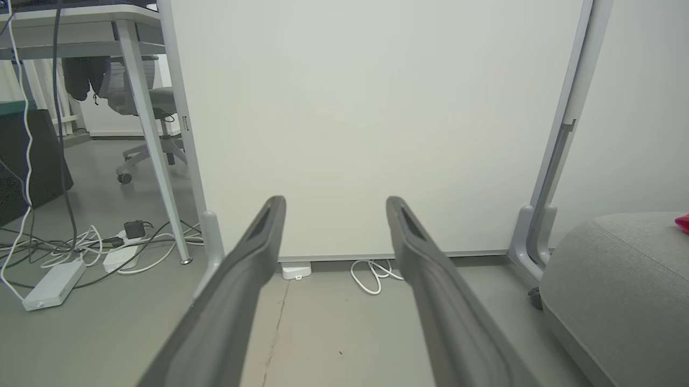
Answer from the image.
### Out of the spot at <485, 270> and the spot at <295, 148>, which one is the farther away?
the spot at <485, 270>

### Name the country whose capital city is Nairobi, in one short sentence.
Nairobi is the capital of Kenya.

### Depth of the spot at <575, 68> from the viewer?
66.6 cm

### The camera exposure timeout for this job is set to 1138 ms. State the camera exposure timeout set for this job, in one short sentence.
The camera exposure timeout is 1138 ms.

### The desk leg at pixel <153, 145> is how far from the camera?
82.1 cm

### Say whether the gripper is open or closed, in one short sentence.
The gripper is open.

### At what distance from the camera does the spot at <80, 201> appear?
145.2 cm

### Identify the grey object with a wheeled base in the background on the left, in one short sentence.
It is an office chair.

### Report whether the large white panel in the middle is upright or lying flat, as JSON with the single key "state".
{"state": "upright"}

